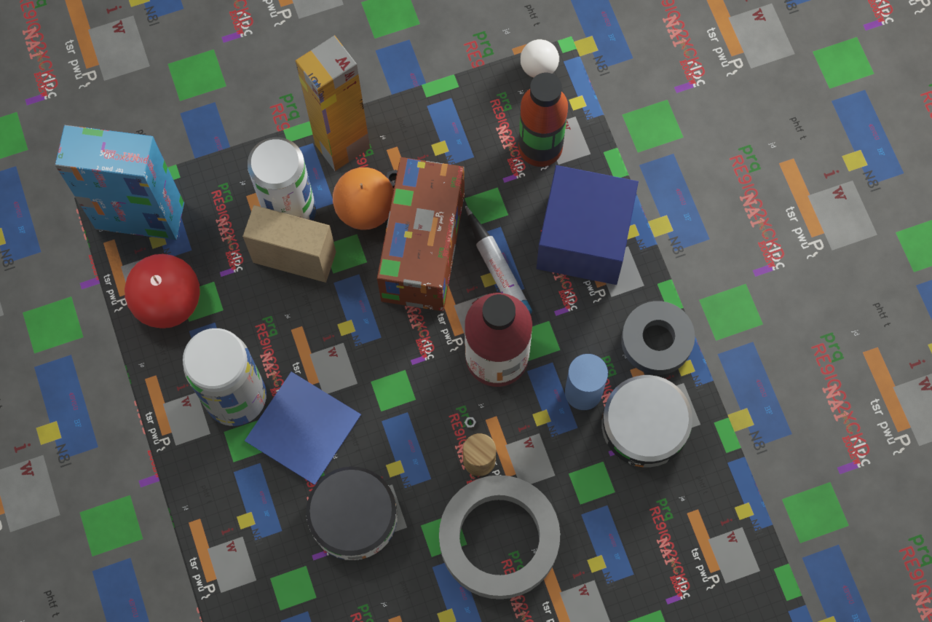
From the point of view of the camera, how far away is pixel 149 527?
2.405m

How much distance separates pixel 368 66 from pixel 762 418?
0.827 metres

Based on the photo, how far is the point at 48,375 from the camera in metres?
2.475

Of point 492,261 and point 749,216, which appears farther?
point 749,216

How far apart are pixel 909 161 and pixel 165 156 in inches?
45.63

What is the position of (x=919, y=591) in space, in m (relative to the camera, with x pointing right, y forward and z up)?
(0.652, 2.370, -0.403)

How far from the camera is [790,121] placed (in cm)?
259.0

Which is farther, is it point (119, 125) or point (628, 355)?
point (119, 125)

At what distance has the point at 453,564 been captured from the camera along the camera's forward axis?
154.7cm

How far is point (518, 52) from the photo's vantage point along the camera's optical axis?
2630 millimetres

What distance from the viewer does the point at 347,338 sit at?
163.9cm

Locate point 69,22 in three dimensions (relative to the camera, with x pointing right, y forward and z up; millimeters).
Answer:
(-637, 2651, 464)

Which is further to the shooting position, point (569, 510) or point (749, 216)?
point (749, 216)

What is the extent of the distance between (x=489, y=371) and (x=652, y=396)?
0.518 ft

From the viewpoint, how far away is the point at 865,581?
2375 mm

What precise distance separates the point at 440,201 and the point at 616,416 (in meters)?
0.268

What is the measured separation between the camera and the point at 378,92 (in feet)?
8.564
